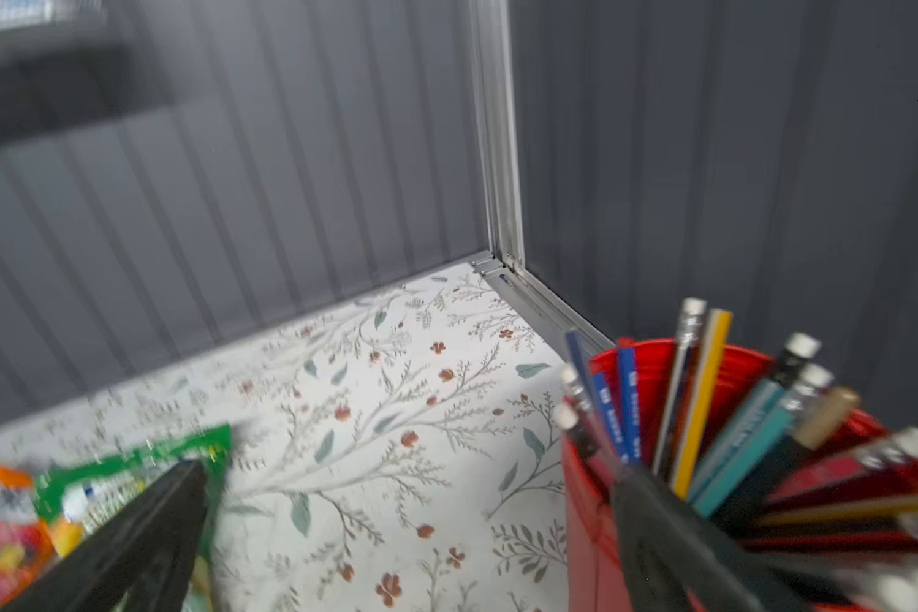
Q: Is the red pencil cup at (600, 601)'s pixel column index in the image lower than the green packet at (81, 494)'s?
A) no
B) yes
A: A
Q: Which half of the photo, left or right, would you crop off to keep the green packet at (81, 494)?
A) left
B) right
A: B
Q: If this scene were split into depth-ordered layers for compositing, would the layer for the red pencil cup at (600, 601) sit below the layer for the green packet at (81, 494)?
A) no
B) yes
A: A
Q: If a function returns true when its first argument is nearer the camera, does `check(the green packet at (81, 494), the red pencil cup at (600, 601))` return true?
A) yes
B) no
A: B
